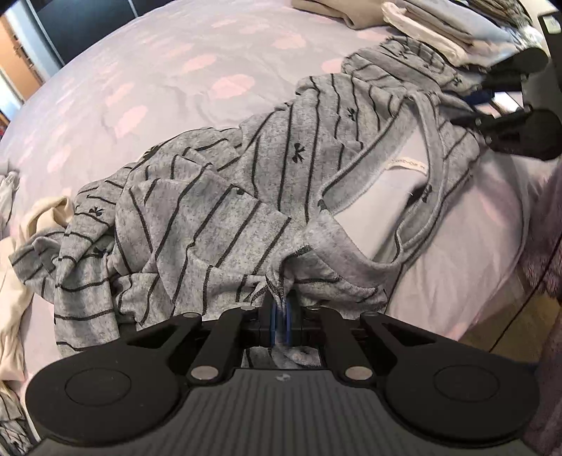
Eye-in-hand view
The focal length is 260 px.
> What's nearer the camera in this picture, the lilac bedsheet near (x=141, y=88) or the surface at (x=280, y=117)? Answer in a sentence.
In this photo, of the lilac bedsheet near (x=141, y=88) and the surface at (x=280, y=117), the one closer to the camera is the surface at (x=280, y=117).
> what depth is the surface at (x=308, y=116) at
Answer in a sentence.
The surface at (x=308, y=116) lies at roughly 0.235 m from the camera.
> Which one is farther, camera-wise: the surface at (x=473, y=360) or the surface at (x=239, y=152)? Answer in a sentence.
Of the surface at (x=473, y=360) and the surface at (x=239, y=152), the one with the larger depth is the surface at (x=239, y=152).
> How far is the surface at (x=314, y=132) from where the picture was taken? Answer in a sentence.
In camera coordinates, the surface at (x=314, y=132) has a depth of 0.232 m.
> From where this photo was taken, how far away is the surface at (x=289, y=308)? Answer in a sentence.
Along the camera's viewing axis, the surface at (x=289, y=308) is 0.118 m out.
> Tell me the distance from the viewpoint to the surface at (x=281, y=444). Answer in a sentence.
The range from the camera to the surface at (x=281, y=444) is 0.039 m.
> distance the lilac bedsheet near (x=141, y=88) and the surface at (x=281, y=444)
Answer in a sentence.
distance from the lilac bedsheet near (x=141, y=88) to the surface at (x=281, y=444) is roughly 0.542 m
